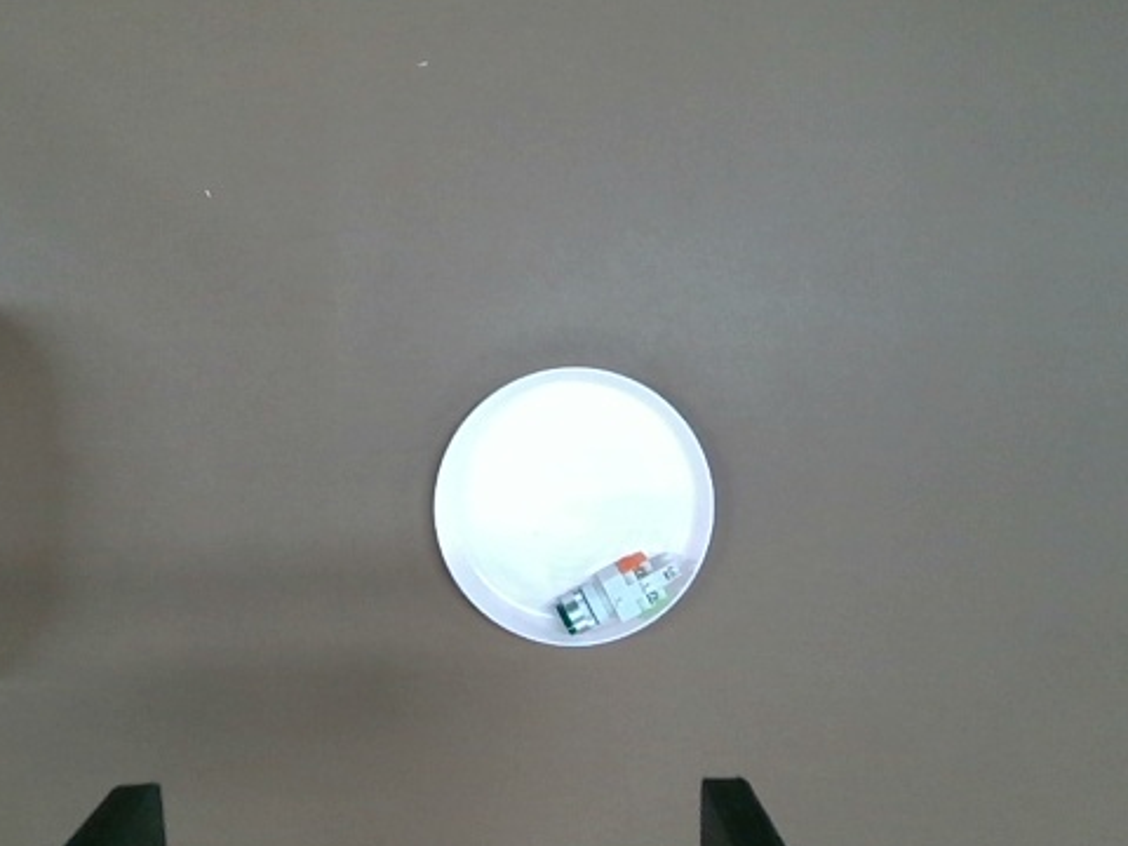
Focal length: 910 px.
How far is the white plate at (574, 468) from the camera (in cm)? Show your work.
Actual size ≈ 18.2 cm
Opposite edges: (574, 367), (574, 645)
Size in pixels = 645 - 367 = 278 px
Depth = focal length · actual size / size in pixels = 910 · 18.2 / 278 = 59.6 cm
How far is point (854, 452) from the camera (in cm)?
61.4
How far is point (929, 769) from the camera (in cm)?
62.6
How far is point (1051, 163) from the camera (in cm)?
60.2
